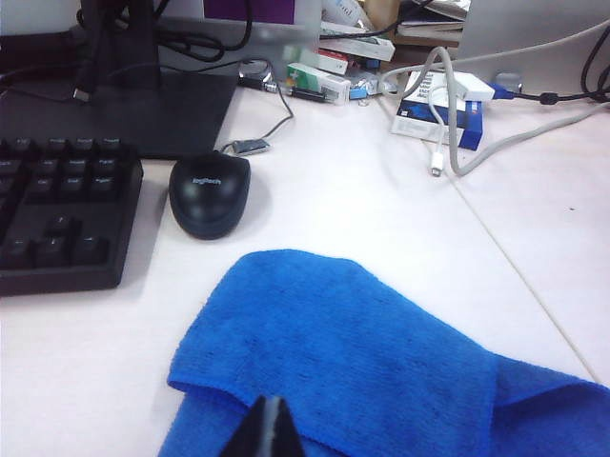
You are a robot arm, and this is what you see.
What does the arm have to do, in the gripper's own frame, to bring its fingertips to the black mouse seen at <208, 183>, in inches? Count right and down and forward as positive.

(-2.8, 1.9, 9.3)

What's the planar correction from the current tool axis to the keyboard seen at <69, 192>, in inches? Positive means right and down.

(-6.2, 1.7)

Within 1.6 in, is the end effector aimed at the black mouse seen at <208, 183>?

No

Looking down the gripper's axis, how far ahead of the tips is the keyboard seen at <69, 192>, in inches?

8.1

